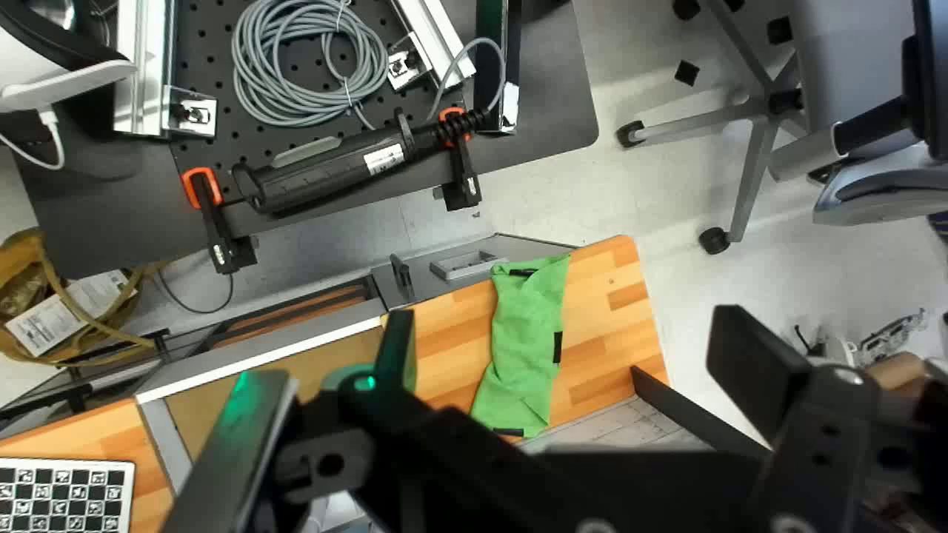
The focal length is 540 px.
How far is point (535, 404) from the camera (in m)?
0.800
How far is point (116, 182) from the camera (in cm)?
55.9
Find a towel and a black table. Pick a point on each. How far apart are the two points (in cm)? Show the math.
Towel: pixel (523, 340), depth ≈ 77.4 cm
Black table: pixel (511, 155), depth ≈ 66.3 cm
Gap across the image ≈ 24.2 cm
Depth gap = 77.4 − 66.3 = 11.1 cm
Total distance = √(gap across the image² + depth gap²) = √(24.2² + 11.1²) = 26.6 cm
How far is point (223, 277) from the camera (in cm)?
128.2
